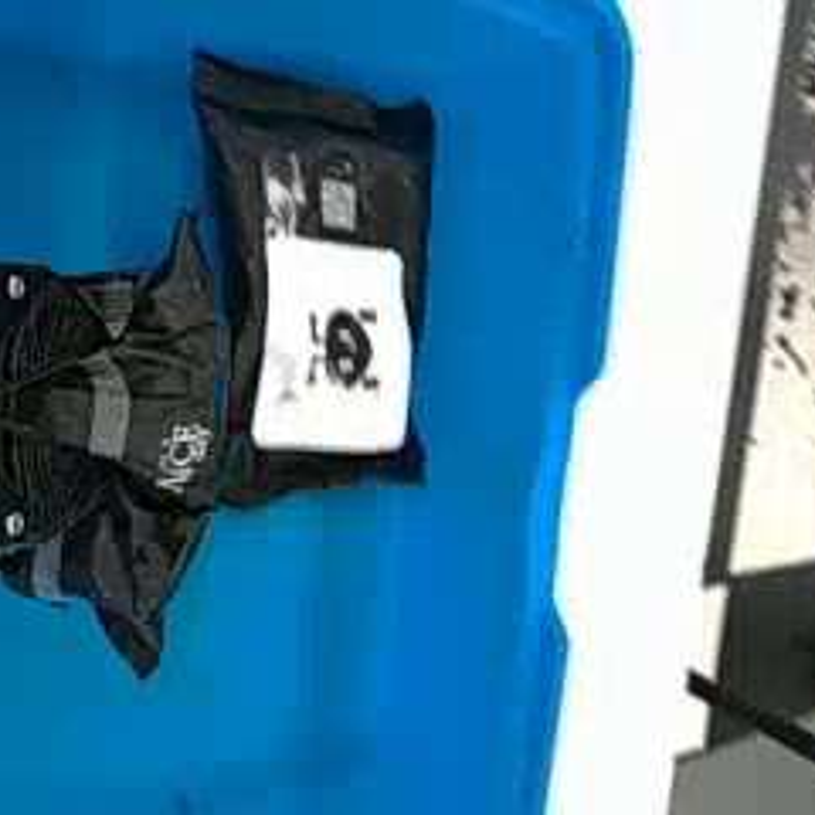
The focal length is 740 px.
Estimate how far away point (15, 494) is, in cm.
14.9
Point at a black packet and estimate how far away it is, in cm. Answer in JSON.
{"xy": [324, 157], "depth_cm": 22.4}
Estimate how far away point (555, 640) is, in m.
0.247
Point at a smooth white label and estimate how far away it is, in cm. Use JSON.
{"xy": [334, 392], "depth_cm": 23.1}
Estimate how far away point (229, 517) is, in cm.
26.0
